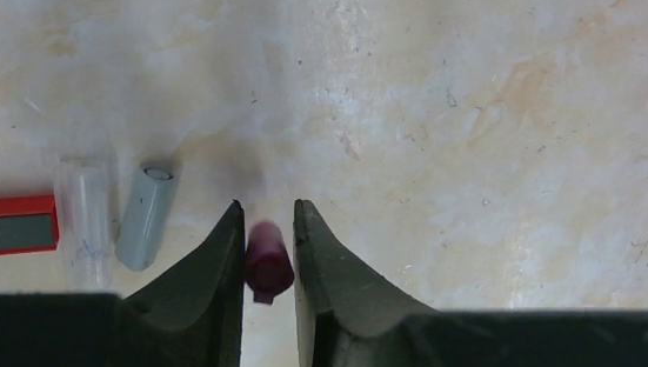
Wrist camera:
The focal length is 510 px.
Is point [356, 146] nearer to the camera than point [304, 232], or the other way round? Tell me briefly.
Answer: Point [304, 232] is nearer the lens.
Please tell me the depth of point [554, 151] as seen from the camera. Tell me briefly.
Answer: Its depth is about 8.0 inches.
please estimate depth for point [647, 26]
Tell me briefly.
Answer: Depth: 7.6 inches.
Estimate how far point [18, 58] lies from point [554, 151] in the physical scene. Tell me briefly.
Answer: 7.3 inches
